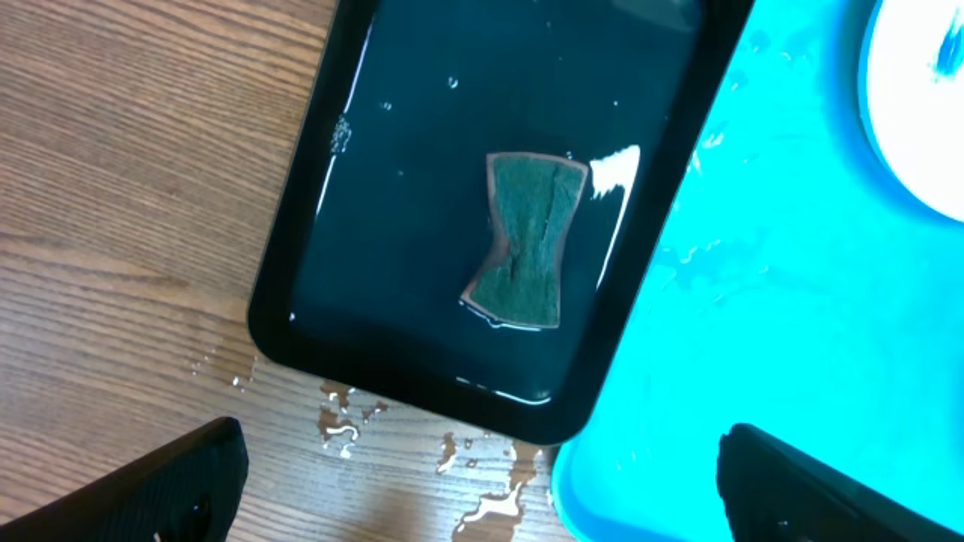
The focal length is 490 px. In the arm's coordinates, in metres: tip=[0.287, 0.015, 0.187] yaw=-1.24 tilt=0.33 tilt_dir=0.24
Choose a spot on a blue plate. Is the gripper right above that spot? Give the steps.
Blue plate: at (794, 336)
Spot straight below the gripper: (472, 294)
Offset right in the picture ~ 0.196 m
Offset up in the picture ~ -0.027 m
Picture right, in the arm's axes = (cos(yaw), sin(yaw)) = (cos(-1.24), sin(-1.24)) = (0.325, -0.946)
Picture up, in the arm's axes = (-sin(yaw), cos(yaw)) = (0.946, 0.325)
Move = offset right * picture right + offset up * picture up = 0.196 * (0.325, -0.946) + (-0.027) * (0.946, 0.325) = (0.038, -0.194) m
Goal = tip + move = (0.287, 0.015) + (0.038, -0.194) = (0.325, -0.179) m
Distance to move = sqrt(0.038**2 + (-0.194)**2) = 0.198 m
Lined up (within 0.02 m)? 0.198 >= 0.02, so no
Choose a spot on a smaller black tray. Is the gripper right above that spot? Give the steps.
Smaller black tray: at (467, 80)
Spot straight below the gripper: (472, 294)
Offset right in the picture ~ -0.004 m
Offset up in the picture ~ 0.117 m
Picture right, in the arm's axes = (cos(yaw), sin(yaw)) = (cos(-1.24), sin(-1.24)) = (0.325, -0.946)
Picture up, in the arm's axes = (-sin(yaw), cos(yaw)) = (0.946, 0.325)
Move = offset right * picture right + offset up * picture up = -0.004 * (0.325, -0.946) + 0.117 * (0.946, 0.325) = (0.109, 0.042) m
Goal = tip + move = (0.287, 0.015) + (0.109, 0.042) = (0.396, 0.057) m
Distance to move = sqrt(0.109**2 + 0.042**2) = 0.117 m
Lined up (within 0.02 m)? 0.117 >= 0.02, so no
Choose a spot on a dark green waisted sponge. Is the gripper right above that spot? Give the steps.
Dark green waisted sponge: at (536, 181)
Spot straight below the gripper: (472, 294)
Offset right in the picture ~ 0.032 m
Offset up in the picture ~ 0.061 m
Picture right, in the arm's axes = (cos(yaw), sin(yaw)) = (cos(-1.24), sin(-1.24)) = (0.325, -0.946)
Picture up, in the arm's axes = (-sin(yaw), cos(yaw)) = (0.946, 0.325)
Move = offset right * picture right + offset up * picture up = 0.032 * (0.325, -0.946) + 0.061 * (0.946, 0.325) = (0.068, -0.010) m
Goal = tip + move = (0.287, 0.015) + (0.068, -0.010) = (0.355, 0.005) m
Distance to move = sqrt(0.068**2 + (-0.010)**2) = 0.069 m
Lined up (within 0.02 m)? 0.069 >= 0.02, so no
